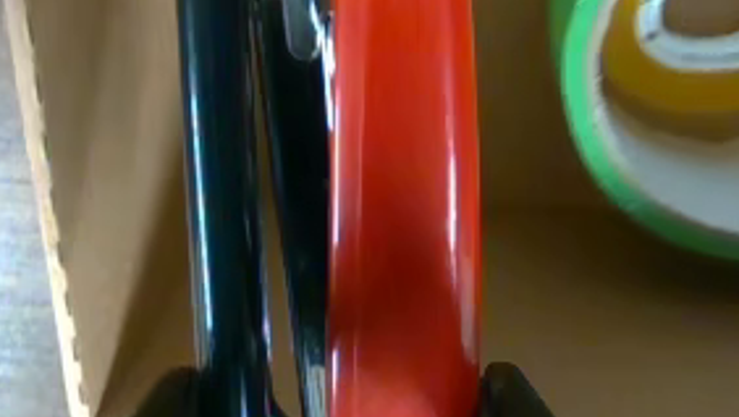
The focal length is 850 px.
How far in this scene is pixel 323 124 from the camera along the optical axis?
80 millimetres

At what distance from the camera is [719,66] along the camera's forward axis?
0.677 ft

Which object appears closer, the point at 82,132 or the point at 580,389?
the point at 82,132

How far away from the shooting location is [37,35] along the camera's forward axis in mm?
131

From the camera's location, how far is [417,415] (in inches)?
3.20

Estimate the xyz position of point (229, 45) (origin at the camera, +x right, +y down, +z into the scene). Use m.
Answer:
(-0.013, -0.015, 0.075)

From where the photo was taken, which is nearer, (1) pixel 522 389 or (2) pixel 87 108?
(1) pixel 522 389

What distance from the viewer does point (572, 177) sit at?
9.34 inches

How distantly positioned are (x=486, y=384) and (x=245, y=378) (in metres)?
0.024

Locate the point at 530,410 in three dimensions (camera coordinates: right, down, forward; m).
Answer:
(0.015, 0.019, 0.083)

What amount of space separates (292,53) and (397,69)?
0.011 m

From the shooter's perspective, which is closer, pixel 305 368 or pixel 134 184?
pixel 305 368

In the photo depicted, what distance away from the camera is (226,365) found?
0.271ft

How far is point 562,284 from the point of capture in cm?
20.8

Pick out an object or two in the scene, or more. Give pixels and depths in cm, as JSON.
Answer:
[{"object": "yellow roll", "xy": [677, 82], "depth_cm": 20.9}, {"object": "cardboard wall", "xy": [98, 82], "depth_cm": 15.5}]

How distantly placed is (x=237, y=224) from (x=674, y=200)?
13.8cm

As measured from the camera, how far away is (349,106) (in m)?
0.075
